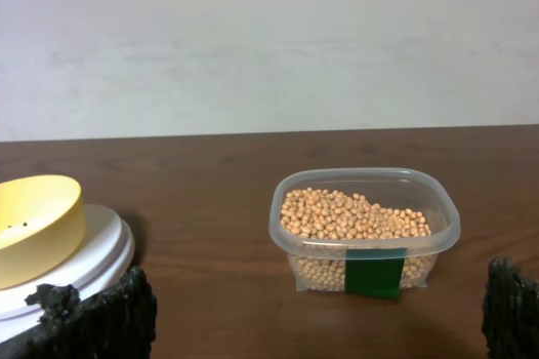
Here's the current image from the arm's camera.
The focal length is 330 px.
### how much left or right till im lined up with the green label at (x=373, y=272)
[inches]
Maybe 1.9 inches right.

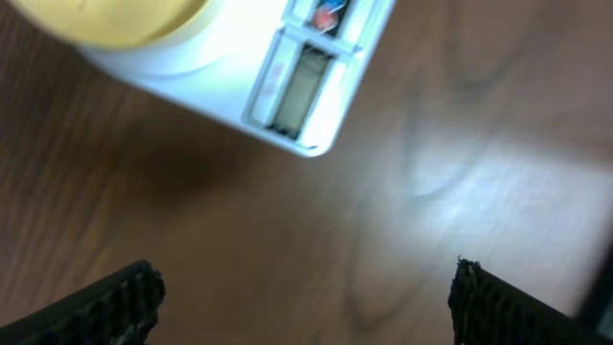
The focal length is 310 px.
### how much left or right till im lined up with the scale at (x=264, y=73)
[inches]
Maybe 1.1 inches left.

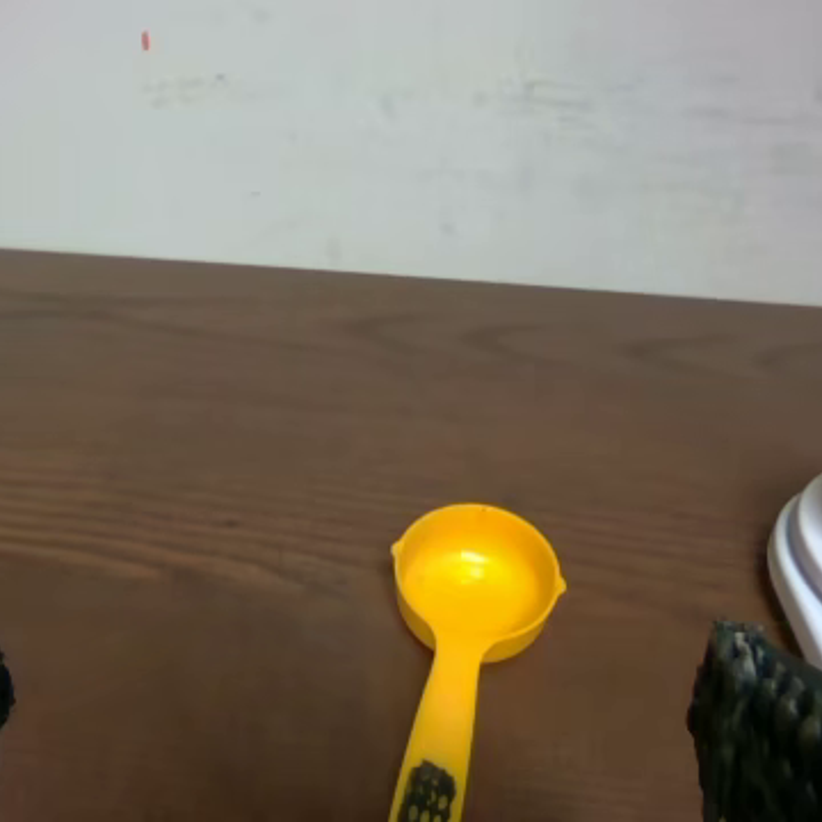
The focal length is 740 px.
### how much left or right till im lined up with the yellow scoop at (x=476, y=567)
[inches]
Maybe 2.0 inches right.

